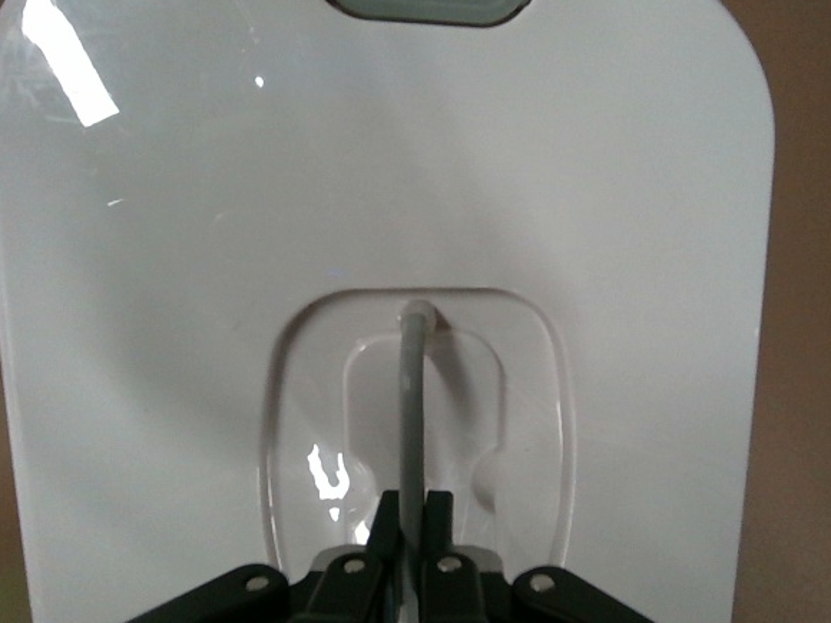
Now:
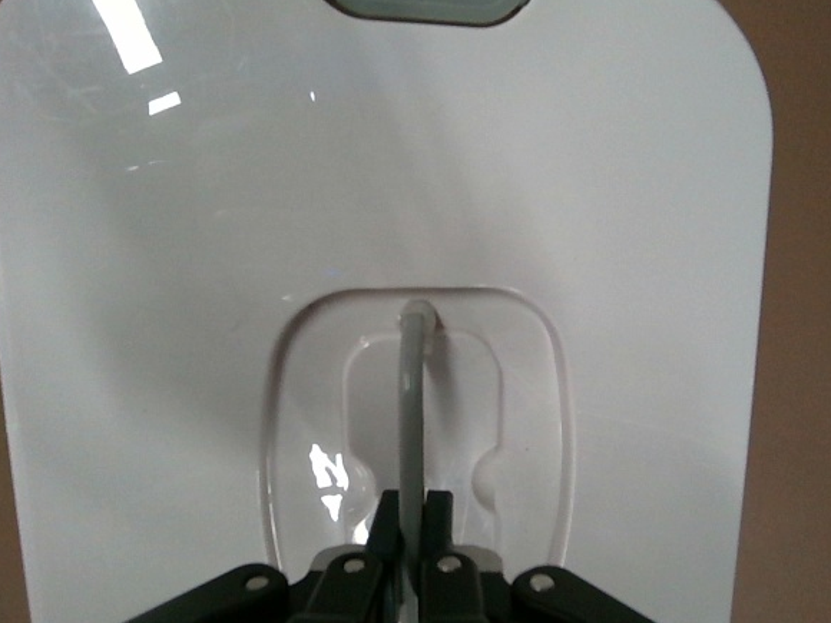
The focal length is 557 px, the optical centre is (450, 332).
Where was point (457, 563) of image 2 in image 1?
on the gripper
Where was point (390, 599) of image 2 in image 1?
on the gripper
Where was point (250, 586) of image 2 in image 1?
on the gripper
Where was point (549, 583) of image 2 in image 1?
on the gripper
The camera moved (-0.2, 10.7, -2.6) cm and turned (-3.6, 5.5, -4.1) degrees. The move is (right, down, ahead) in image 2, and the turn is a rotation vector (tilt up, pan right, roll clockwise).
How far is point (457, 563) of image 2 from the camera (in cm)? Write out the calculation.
In image 1: it moves with the camera, so can't triangulate
Depth by eye ≈ 11.9 cm
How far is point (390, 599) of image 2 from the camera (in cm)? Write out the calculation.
In image 1: it moves with the camera, so can't triangulate
Depth by eye ≈ 12.8 cm
